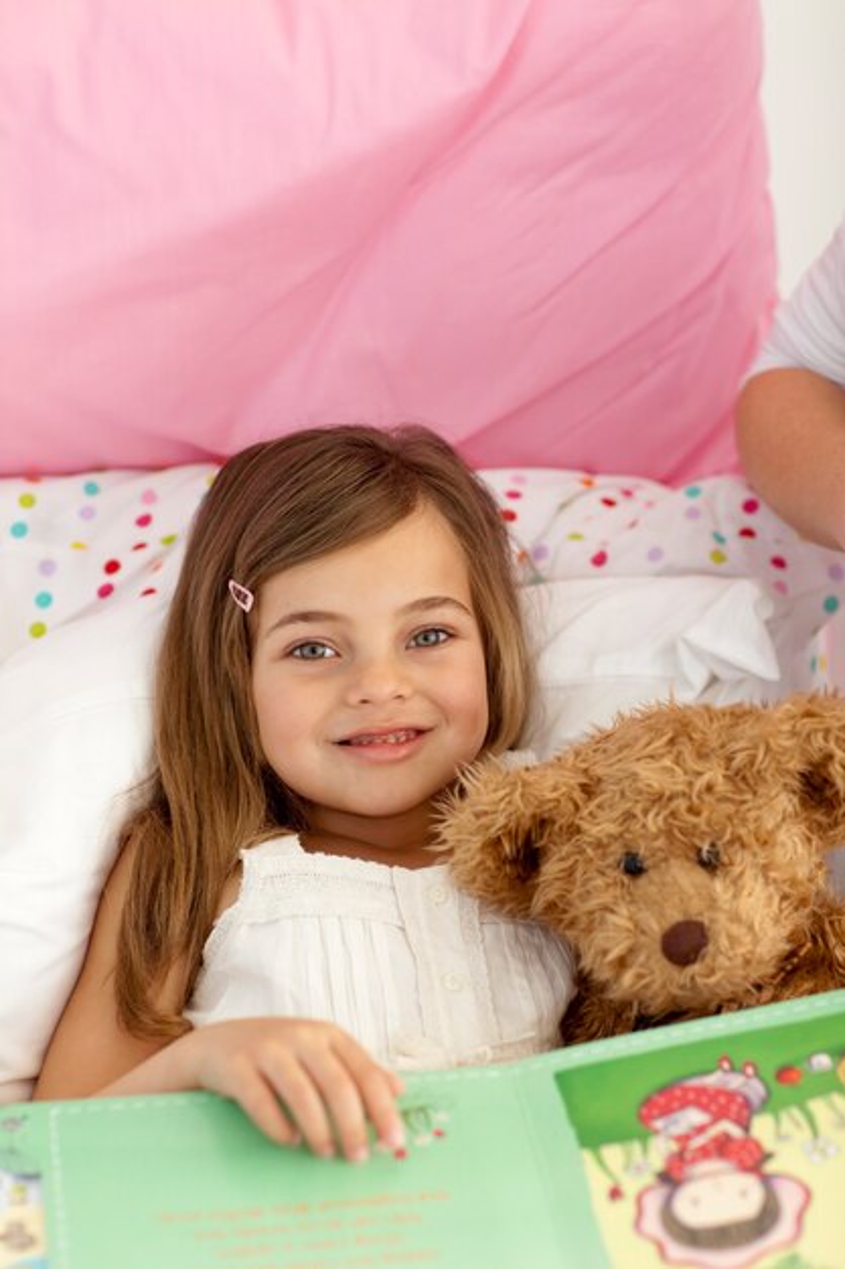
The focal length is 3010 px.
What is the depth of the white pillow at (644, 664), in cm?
145.0
